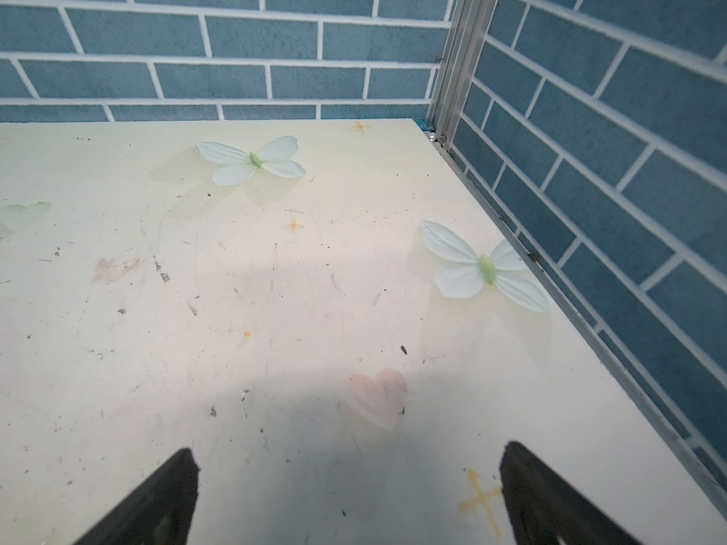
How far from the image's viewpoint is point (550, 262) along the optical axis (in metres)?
0.328

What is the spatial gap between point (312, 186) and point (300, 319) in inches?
5.74

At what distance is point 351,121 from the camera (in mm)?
401

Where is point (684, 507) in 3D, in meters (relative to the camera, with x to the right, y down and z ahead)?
(0.163, 0.112, 0.161)

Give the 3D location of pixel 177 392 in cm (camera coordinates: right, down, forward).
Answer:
(-10.1, 6.1, 15.8)

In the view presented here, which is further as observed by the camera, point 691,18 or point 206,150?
point 206,150

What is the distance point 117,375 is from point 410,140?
35.9cm

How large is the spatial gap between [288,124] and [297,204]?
0.151 metres

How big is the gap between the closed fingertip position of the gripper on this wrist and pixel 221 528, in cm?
8.1

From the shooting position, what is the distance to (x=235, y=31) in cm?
33.8

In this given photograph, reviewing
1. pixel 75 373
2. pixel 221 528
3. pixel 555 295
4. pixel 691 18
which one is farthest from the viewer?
pixel 555 295

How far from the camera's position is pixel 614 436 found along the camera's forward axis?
0.180 meters

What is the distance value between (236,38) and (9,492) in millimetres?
399

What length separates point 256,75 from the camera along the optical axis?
372 mm

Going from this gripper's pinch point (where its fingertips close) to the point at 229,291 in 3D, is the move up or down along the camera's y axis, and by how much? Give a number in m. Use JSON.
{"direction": "up", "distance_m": 0.042}

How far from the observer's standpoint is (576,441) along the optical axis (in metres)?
0.175

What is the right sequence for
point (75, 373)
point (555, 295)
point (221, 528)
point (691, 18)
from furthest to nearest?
point (555, 295) → point (691, 18) → point (75, 373) → point (221, 528)

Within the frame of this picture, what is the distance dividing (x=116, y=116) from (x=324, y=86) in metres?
0.255

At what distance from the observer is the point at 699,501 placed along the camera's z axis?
165 millimetres

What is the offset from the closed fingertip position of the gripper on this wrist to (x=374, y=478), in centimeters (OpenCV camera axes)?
(1.2, 4.0, 5.5)

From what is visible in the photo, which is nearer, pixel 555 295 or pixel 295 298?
pixel 295 298

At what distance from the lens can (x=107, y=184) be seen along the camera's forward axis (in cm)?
26.1

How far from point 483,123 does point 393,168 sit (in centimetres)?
15.0

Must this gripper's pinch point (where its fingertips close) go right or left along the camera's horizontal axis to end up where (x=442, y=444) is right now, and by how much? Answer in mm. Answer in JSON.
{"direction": "right", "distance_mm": 48}

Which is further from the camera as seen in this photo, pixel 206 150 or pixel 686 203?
pixel 206 150

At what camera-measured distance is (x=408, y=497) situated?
0.144 metres

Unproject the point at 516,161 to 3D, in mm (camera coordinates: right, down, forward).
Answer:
(168, -114, 357)
